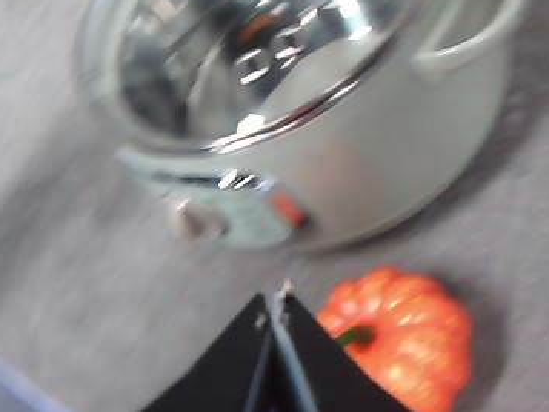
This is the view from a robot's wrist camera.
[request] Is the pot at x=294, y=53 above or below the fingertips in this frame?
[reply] Above.
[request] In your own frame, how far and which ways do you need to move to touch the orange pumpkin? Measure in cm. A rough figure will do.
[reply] 6 centimetres to the right, 11 centimetres down, 18 centimetres forward.
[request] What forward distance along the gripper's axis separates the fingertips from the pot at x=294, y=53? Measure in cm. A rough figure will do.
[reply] 39 centimetres.
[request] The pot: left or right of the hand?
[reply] Right.
